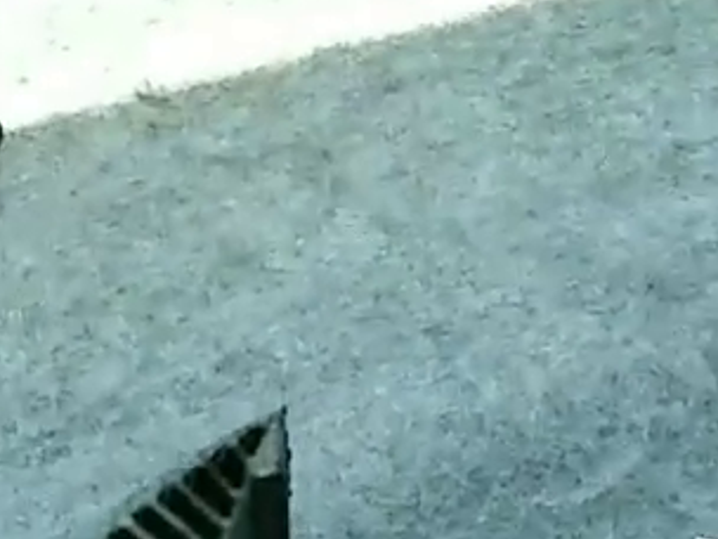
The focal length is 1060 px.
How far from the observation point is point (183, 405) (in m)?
0.244

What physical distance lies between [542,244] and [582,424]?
4.8cm

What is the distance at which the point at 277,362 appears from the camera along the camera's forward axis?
24.7 centimetres

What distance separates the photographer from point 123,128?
29.6 cm

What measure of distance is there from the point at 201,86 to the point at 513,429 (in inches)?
5.37

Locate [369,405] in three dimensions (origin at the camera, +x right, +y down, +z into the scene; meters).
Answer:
(0.002, 0.030, 0.238)

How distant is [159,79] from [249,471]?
0.210 m

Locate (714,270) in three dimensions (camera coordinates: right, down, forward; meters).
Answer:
(0.081, 0.000, 0.246)

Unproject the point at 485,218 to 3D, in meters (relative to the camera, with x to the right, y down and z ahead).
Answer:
(0.031, -0.013, 0.264)

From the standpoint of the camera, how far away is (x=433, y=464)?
228 mm

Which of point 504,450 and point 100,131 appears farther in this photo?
point 100,131

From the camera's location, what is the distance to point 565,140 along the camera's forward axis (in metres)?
0.275

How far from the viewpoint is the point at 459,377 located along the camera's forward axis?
0.239 meters

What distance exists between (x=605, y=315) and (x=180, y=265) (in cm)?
10.4

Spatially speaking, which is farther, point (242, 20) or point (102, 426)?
point (242, 20)

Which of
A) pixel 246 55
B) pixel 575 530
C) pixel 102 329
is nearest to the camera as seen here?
pixel 575 530

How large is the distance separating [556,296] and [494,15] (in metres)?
0.096

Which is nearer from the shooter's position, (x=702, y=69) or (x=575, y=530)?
(x=575, y=530)

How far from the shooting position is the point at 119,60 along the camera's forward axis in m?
0.312

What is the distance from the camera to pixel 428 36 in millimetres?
302

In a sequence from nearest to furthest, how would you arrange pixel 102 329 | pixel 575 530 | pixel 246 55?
pixel 575 530, pixel 102 329, pixel 246 55

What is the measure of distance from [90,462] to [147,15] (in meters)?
0.146

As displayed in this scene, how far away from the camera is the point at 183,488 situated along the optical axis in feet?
0.367
